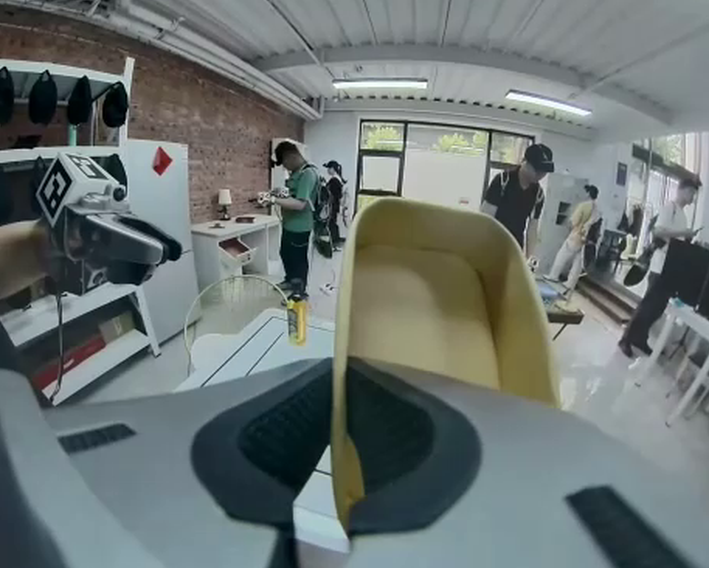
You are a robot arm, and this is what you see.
### what is distance of point (349, 61) to the camera
[feet]
6.3 ft

### Which one is closer up, point (280, 384) or point (323, 314)?
point (280, 384)

### Identify whichever of point (311, 308) and point (157, 165) lies farther from the camera.
point (311, 308)

### In this picture, how far from the camera is point (390, 30) (feet)?
5.0 ft

### Determine the distance from point (349, 61) to point (371, 51). [feet]
0.9 ft

### What's the camera depth reading for point (371, 51) (feet)?
6.0 ft

